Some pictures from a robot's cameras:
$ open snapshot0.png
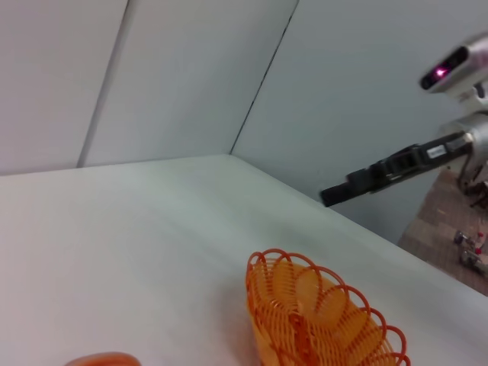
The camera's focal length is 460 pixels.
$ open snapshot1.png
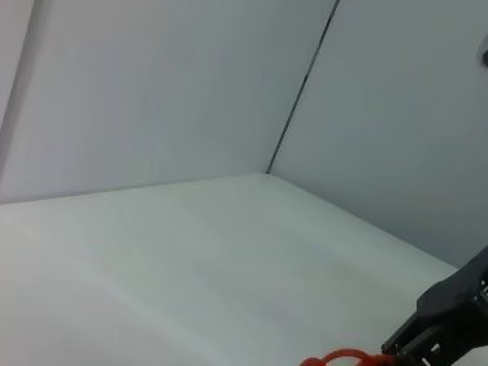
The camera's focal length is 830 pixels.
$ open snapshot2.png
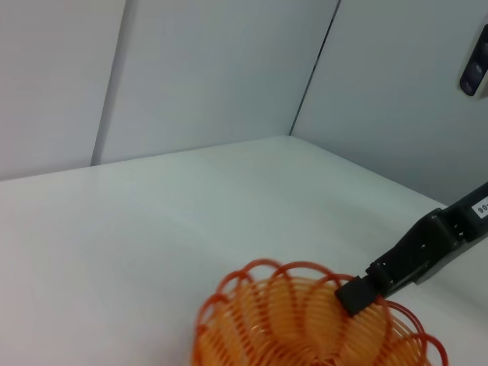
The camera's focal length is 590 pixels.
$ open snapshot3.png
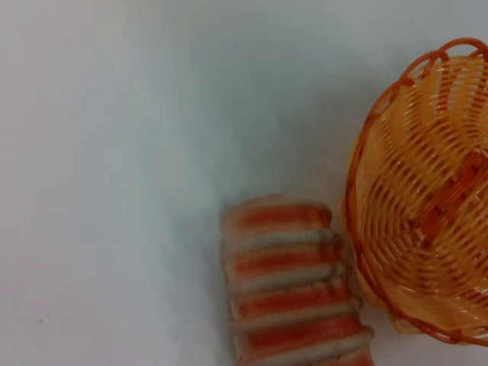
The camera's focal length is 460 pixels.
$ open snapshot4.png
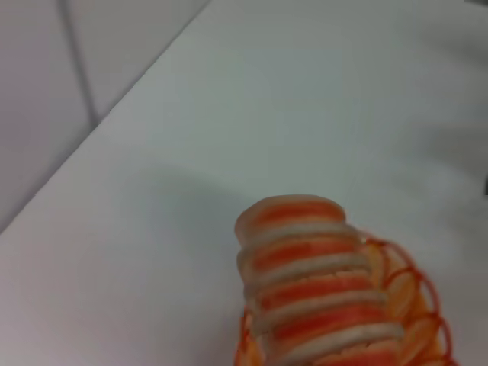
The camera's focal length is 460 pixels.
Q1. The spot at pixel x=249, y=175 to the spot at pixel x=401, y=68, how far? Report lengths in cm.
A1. 23.3 centimeters.

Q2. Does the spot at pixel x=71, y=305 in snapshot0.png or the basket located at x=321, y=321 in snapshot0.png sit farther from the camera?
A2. The basket located at x=321, y=321 in snapshot0.png.

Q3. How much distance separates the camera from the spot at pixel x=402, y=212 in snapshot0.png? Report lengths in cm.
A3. 81.5 centimeters.

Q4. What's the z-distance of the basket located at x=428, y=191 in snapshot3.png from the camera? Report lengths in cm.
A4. 25.1 centimeters.

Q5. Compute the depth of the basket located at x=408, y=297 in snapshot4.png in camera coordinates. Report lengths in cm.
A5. 33.1 centimeters.

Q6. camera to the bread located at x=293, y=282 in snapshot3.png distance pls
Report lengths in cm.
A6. 18.9 centimeters.

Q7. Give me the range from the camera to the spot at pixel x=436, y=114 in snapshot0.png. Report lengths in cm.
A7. 75.9 centimeters.

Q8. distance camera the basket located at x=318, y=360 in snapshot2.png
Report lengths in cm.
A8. 33.1 centimeters.

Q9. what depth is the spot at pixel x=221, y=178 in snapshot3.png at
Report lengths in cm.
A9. 23.9 centimeters.

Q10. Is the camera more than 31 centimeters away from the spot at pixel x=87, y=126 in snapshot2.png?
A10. Yes.

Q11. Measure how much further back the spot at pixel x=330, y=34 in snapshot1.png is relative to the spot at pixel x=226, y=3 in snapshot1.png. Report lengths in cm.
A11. 17.7 centimeters.

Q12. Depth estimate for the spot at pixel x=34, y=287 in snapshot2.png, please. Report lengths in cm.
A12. 34.3 centimeters.

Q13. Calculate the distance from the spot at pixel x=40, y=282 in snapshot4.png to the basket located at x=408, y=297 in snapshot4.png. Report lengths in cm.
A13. 27.1 centimeters.

